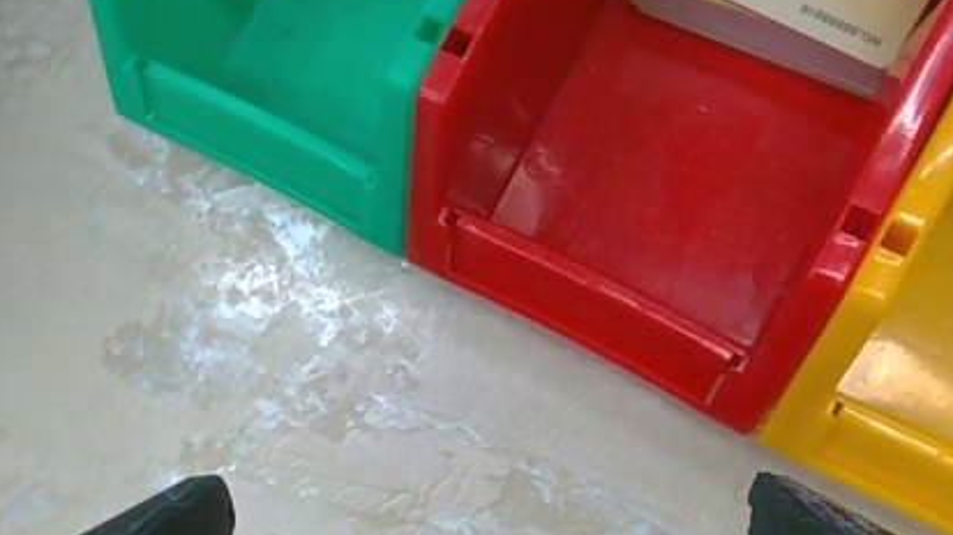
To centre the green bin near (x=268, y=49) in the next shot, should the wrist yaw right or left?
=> Left
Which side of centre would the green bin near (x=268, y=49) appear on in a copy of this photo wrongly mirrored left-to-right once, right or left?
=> Right
